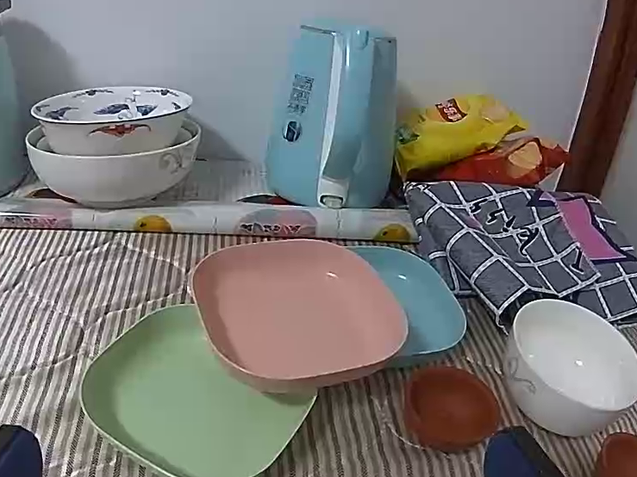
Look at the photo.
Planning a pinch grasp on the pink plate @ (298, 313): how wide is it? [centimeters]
13.9 centimeters.
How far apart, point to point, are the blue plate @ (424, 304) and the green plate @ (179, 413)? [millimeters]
236 millimeters.
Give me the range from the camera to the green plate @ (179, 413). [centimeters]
35.1 centimeters.
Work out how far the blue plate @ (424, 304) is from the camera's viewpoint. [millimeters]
456 millimeters.
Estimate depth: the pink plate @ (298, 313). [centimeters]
39.6 centimeters.
